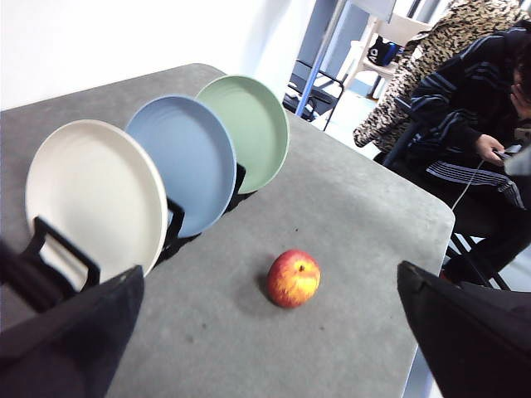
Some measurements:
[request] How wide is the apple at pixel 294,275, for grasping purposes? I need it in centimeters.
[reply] 8.2 cm
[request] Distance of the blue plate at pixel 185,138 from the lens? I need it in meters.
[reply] 0.551 m
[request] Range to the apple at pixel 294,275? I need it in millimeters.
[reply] 508 mm
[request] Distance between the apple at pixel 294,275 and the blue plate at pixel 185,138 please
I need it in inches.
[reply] 9.9 in
